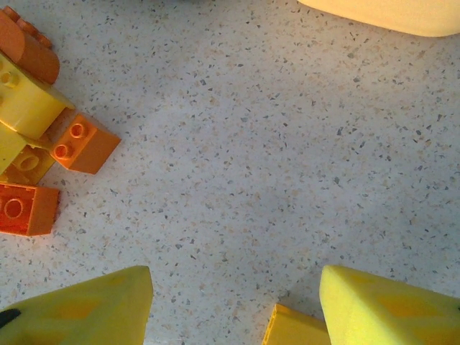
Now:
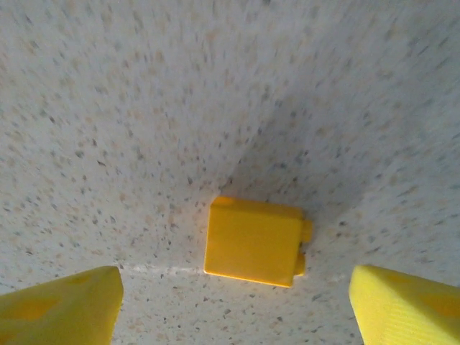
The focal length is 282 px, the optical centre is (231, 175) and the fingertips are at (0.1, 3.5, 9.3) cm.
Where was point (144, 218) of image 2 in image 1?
[214, 307]
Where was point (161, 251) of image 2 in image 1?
[220, 337]
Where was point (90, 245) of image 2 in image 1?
[163, 319]
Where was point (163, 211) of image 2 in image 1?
[231, 305]
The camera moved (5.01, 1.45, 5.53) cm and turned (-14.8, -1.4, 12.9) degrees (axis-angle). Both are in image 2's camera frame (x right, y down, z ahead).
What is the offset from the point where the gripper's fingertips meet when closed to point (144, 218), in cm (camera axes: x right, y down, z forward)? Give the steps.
Match in image 1: (214, 307)
Lens distortion: small
Without the rotation = (214, 307) rotated by (14.8, 1.4, -12.9) degrees = (242, 226)
Shift in x = 242 − 144 = 98 px
Pixels from centre = 242 − 231 = 11 px
Depth = (focal length × move right − pixels from centre × move ahead) / shift = (282 × 5.01 − 11 × 5.53) / 98 = (1412.82 − 60.83) / 98 = 1351.99 / 98 = 13.8 cm
Right of the camera = (x − centre x) × depth / focal length = (144 − 231) × 13.8 / 282 = -4.3 cm
Down from the camera = (y − centre y) × depth / focal length = (218 − 175) × 13.8 / 282 = 2.1 cm
Offset = (right, down, depth) − fingertips = (-4.3, 2.1, 13.8) − (0.1, 3.5, 9.3) = (-4.4, -1.4, 4.5) cm
Between the fingers? no
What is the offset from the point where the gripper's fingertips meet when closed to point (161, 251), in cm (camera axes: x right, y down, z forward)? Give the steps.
Match in image 1: (220, 337)
Lens distortion: small
Without the rotation = (220, 337) rotated by (14.8, 1.4, -12.9) degrees = (253, 249)
Shift in x = 253 − 161 = 92 px
Pixels from centre = 253 − 231 = 22 px
Depth = (focal length × move right − pixels from centre × move ahead) / shift = (282 × 5.01 − 22 × 5.53) / 92 = (1412.82 − 121.66) / 92 = 1291.16 / 92 = 14.0 cm
Right of the camera = (x − centre x) × depth / focal length = (161 − 231) × 14.0 / 282 = -3.5 cm
Down from the camera = (y − centre y) × depth / focal length = (251 − 175) × 14.0 / 282 = 3.8 cm
Offset = (right, down, depth) − fingertips = (-3.5, 3.8, 14.0) − (0.1, 3.5, 9.3) = (-3.6, 0.3, 4.7) cm
Between the fingers? no
